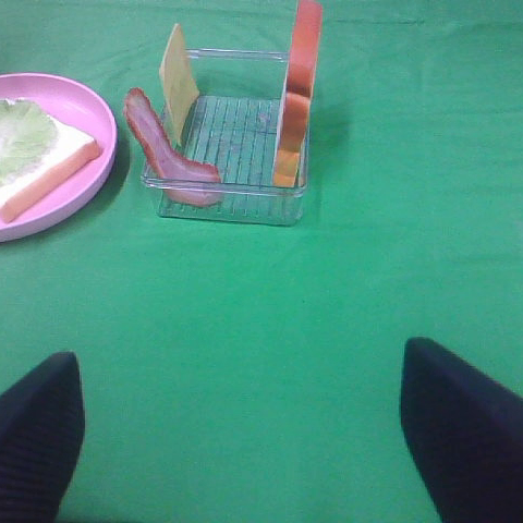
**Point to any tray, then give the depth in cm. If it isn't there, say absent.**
(231, 207), 46 cm

